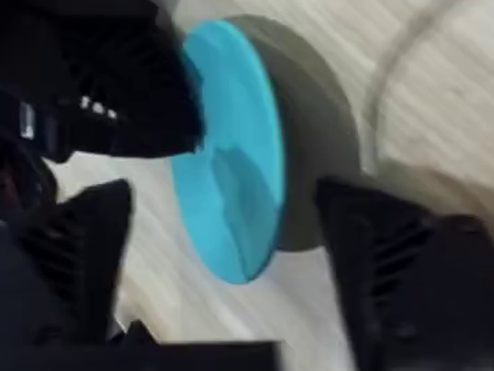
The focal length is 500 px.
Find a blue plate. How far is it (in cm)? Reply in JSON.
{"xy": [229, 176], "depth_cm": 22.6}
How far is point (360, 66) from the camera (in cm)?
18.5
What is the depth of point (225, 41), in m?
0.21
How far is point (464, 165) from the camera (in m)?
0.17
